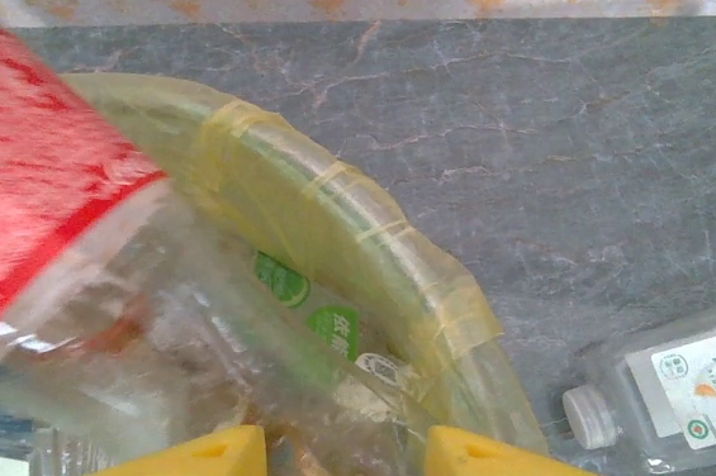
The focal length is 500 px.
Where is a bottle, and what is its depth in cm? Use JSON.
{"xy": [664, 393], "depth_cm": 30.9}
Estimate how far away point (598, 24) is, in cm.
42.8
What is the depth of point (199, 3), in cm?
47.5
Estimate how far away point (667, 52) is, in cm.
41.2
